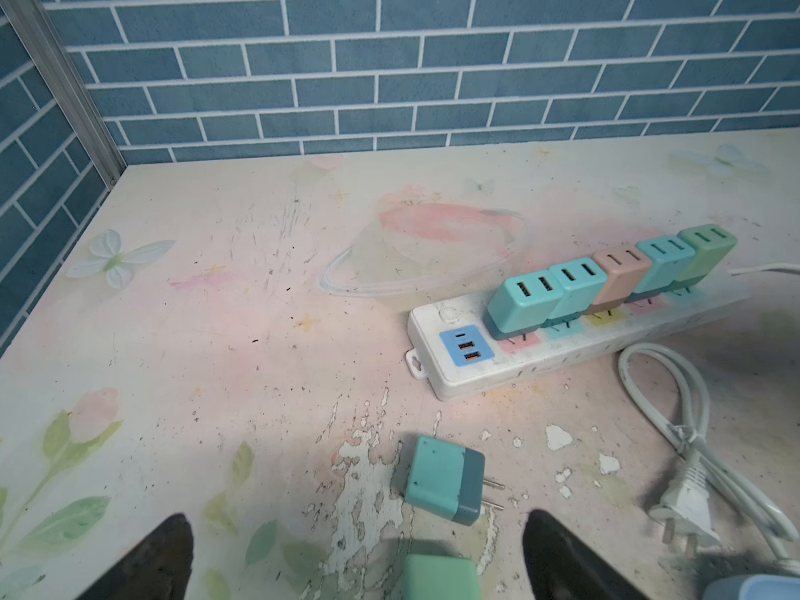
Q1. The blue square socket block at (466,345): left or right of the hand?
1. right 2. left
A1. 1. right

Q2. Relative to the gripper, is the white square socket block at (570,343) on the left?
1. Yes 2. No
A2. 2. No

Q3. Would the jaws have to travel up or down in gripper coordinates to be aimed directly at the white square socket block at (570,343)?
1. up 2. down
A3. 2. down

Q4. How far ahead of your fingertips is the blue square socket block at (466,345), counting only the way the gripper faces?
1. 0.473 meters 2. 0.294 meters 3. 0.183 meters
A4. 3. 0.183 meters

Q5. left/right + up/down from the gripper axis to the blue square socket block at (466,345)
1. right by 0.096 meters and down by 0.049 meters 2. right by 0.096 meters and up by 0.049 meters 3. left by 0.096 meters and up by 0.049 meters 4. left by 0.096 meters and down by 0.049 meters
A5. 1. right by 0.096 meters and down by 0.049 meters

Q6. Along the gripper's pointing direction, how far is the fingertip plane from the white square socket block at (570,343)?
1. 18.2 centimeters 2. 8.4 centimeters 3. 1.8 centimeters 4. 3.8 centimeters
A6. 1. 18.2 centimeters

